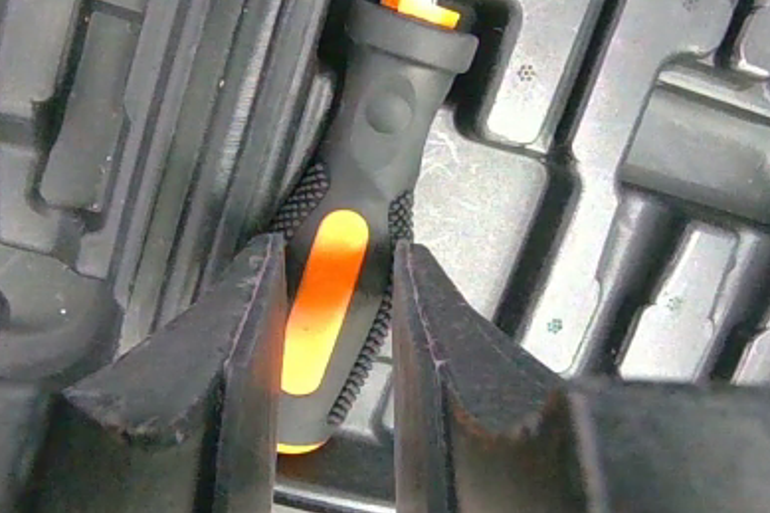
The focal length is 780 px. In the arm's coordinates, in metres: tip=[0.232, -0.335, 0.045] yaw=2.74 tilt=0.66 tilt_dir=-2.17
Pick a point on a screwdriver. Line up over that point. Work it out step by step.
Screwdriver: pixel (345, 218)
Spot straight below the gripper: (332, 256)
Error right in the image ≈ 0.001 m
Error up in the image ≈ 0.009 m
Image right, in the arm's axes = (cos(yaw), sin(yaw)) = (cos(2.74), sin(2.74)) = (-0.920, 0.391)
Image up, in the arm's axes = (-sin(yaw), cos(yaw)) = (-0.391, -0.920)
Move = error right × image right + error up × image up = 0.001 × (-0.920, 0.391) + 0.009 × (-0.391, -0.920) = (-0.004, -0.008) m
Goal = tip + move = (0.232, -0.335) + (-0.004, -0.008) = (0.228, -0.343) m
Distance to move = √((-0.004)² + (-0.008)²) = 0.009 m
Lined up before the move (within 0.02 m)? 0.009 < 0.02, so yes
